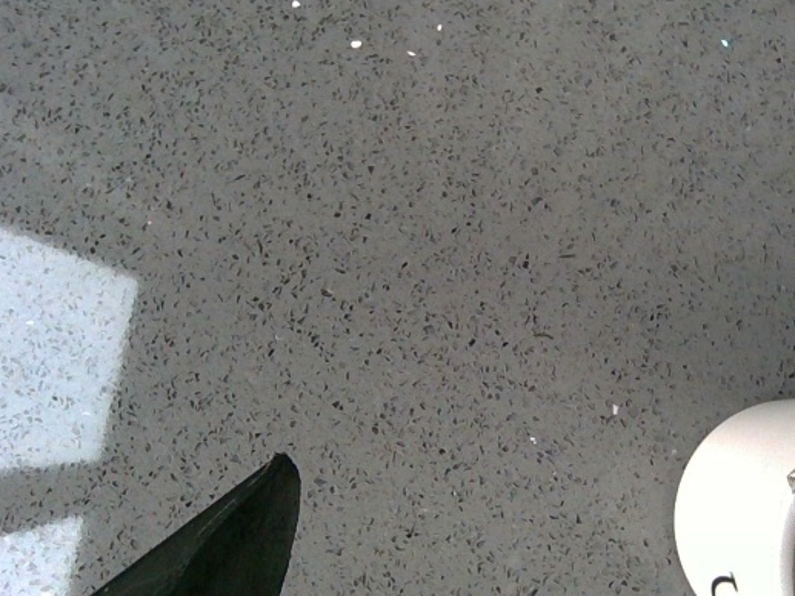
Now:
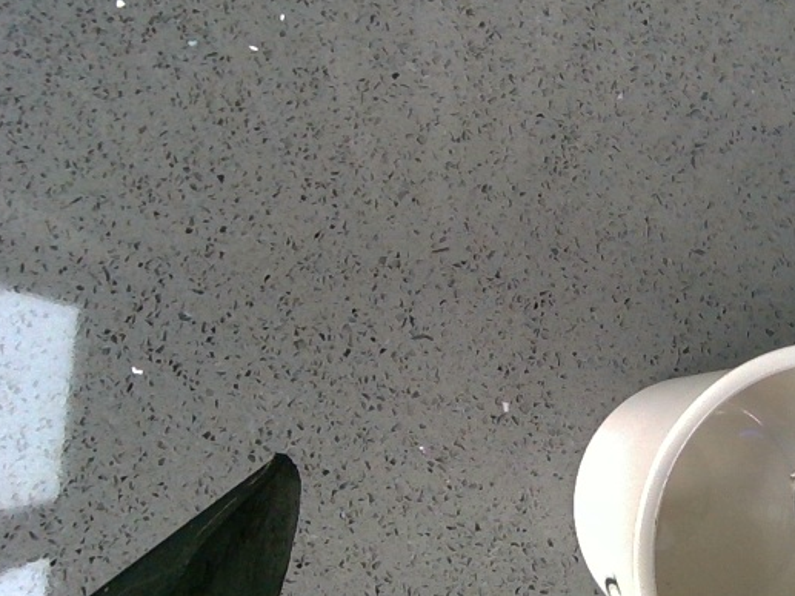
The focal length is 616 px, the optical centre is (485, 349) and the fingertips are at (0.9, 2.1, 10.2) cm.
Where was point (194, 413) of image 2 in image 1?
[326, 383]
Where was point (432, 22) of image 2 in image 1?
[577, 43]
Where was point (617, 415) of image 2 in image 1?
[724, 429]
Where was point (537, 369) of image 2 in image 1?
[648, 377]
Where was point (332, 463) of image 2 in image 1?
[449, 443]
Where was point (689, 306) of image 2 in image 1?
out of view
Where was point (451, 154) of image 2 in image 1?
[584, 167]
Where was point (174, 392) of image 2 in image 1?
[310, 361]
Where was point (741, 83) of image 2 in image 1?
out of view
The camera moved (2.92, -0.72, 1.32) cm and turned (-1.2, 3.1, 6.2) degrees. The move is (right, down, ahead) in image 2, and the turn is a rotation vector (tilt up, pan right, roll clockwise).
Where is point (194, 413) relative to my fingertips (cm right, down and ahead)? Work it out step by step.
In image 1: (326, 383)
Lens distortion: small
With the camera's turn undone = (326, 383) rotated by (1.2, -3.1, -6.2) degrees = (294, 390)
Disparity in x = 294 - 194 = 100 px
Pixels from centre = 294 - 485 = -191 px
Depth = (focal length × move right - pixels from centre × move ahead) / disparity = (616 × 2.92 - (-191) × 1.32) / 100 = (1798.72 - (-252.12)) / 100 = 2050.84 / 100 = 20.5 cm
Right of the camera = (x - centre x) × depth / focal length = (194 - 485) × 20.5 / 616 = -9.7 cm
Down from the camera = (y - centre y) × depth / focal length = (413 - 349) × 20.5 / 616 = 2.1 cm
Offset = (right, down, depth) - fingertips = (-9.7, 2.1, 20.5) - (0.9, 2.1, 10.2) = (-10.6, 0.0, 10.3) cm
If I closed now, would that point be between the fingertips? no
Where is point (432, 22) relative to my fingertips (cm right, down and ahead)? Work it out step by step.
In image 1: (577, 43)
Lens distortion: small
With the camera's turn undone = (577, 43) rotated by (1.2, -3.1, -6.2) degrees = (510, 22)
Disparity in x = 510 - 432 = 78 px
Pixels from centre = 510 - 485 = 25 px
Depth = (focal length × move right - pixels from centre × move ahead) / disparity = (616 × 2.92 - 25 × 1.32) / 78 = (1798.72 - 33) / 78 = 1765.72 / 78 = 22.6 cm
Right of the camera ≈ -2.0 cm
Down from the camera ≈ -12.1 cm
Offset = (right, down, depth) - fingertips = (-2.0, -12.1, 22.6) - (0.9, 2.1, 10.2) = (-2.9, -14.2, 12.4) cm
If I closed now, would that point be between the fingertips? no
